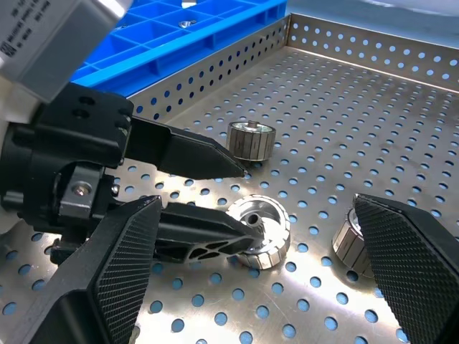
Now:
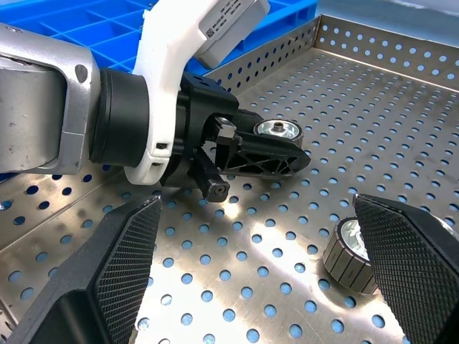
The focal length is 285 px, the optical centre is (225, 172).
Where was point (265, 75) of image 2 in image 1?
[239, 73]
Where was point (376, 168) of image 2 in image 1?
[343, 157]
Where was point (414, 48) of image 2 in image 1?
[379, 43]
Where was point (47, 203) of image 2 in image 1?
hidden
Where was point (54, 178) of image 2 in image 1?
hidden
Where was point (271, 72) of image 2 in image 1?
[245, 70]
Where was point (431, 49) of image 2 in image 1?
[395, 43]
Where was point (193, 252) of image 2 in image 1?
hidden
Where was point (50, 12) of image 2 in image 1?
hidden
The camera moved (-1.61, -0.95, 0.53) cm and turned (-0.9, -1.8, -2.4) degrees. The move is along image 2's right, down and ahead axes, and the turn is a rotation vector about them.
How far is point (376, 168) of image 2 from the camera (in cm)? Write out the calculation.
Match in image 1: (343, 157)
Lens distortion: small
Without the rotation = (343, 157) rotated by (0.9, 1.8, 2.4) degrees = (354, 157)
Parallax in x = 354 - 376 = -22 px
Pixels from centre = 354 - 225 = 129 px
Depth = (focal length * move right - pixels from centre * move ahead) / parallax = (285 * (-1.61) - 129 * 0.53) / (-22) = (-458.85 - 68.37) / (-22) = -527.22 / (-22) = 24.0 cm
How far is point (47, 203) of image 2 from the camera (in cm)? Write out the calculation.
Match in image 1: hidden, so can't triangulate
Estimated depth ~ 19.5 cm
